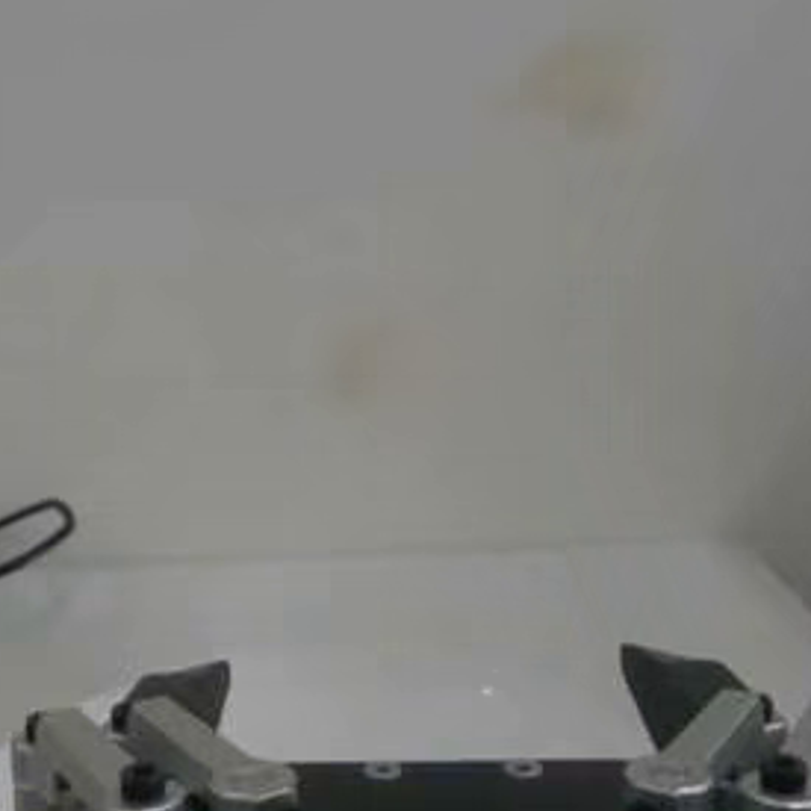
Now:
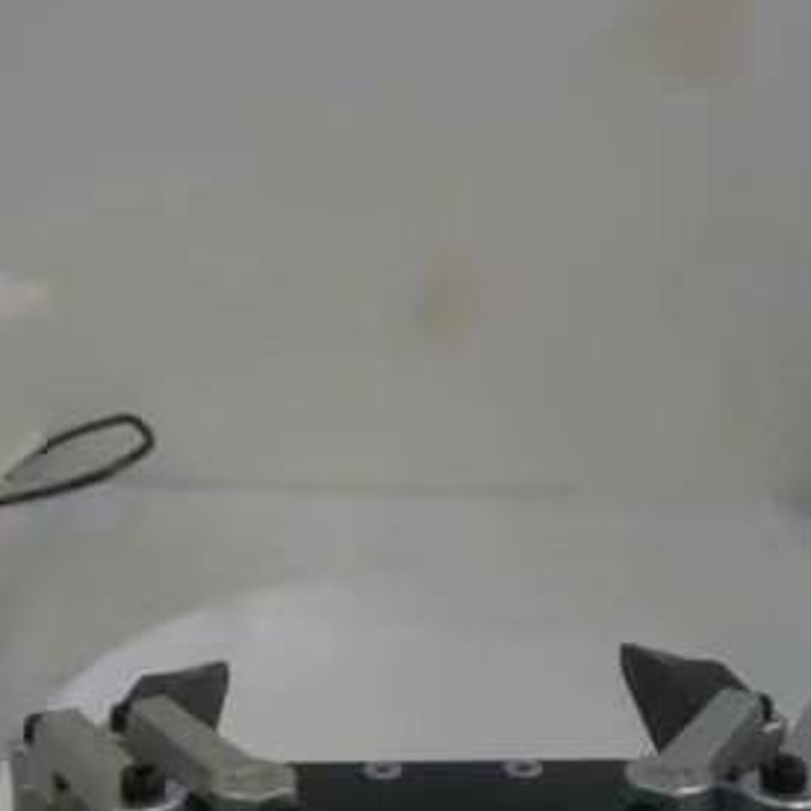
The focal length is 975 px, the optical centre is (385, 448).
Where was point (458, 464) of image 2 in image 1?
[391, 525]
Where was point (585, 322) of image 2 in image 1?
[503, 375]
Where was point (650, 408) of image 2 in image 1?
[577, 455]
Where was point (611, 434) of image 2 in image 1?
[542, 484]
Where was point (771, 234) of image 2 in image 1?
[678, 274]
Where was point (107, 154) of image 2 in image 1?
[18, 247]
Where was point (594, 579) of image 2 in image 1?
[518, 633]
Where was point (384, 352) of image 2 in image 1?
[307, 419]
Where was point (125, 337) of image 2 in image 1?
[50, 424]
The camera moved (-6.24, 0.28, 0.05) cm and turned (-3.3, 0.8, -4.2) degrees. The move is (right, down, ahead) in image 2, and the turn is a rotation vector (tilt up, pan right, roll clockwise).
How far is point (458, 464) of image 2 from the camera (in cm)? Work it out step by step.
Match in image 1: (391, 525)
Lens distortion: small
Corrected for the turn = (391, 525) rotated by (3.3, -0.8, 4.2) degrees = (374, 468)
Parallax in x = 374 - 458 = -84 px
Pixels from centre = 374 - 385 = -11 px
Depth = (focal length * move right - pixels from centre * move ahead) / parallax = (975 * (-6.24) - (-11) * 0.05) / (-84) = (-6084 - (-0.55)) / (-84) = -6083.45 / (-84) = 72.4 cm
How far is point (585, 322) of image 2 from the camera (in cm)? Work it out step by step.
Match in image 1: (503, 375)
Lens distortion: small
Corrected for the turn = (503, 375) rotated by (3.3, -0.8, 4.2) degrees = (497, 327)
Parallax in x = 497 - 585 = -88 px
Pixels from centre = 497 - 385 = 112 px
Depth = (focal length * move right - pixels from centre * move ahead) / parallax = (975 * (-6.24) - 112 * 0.05) / (-88) = (-6084 - 5.6) / (-88) = -6089.6 / (-88) = 69.2 cm
